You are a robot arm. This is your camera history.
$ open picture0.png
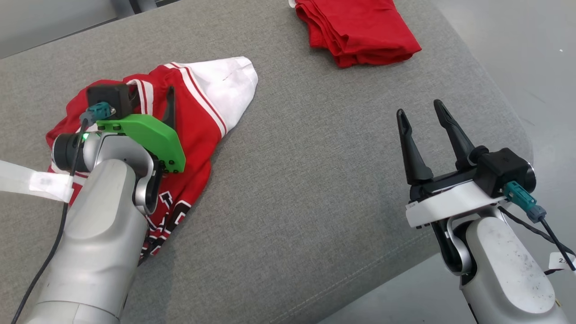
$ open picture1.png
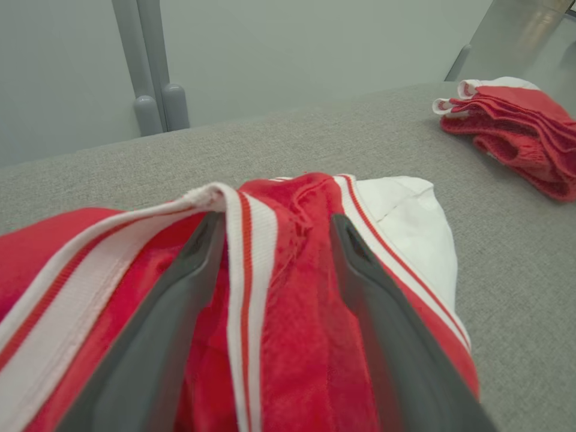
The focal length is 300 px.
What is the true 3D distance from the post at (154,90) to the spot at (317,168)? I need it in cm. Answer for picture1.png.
39.9 centimeters

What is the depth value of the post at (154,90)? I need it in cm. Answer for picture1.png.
48.1 centimeters

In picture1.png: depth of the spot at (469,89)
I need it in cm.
27.7 centimeters

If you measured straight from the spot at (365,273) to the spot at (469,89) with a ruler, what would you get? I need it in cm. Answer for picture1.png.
28.2 centimeters

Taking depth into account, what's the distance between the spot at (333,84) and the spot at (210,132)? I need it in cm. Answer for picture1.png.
55.6 centimeters

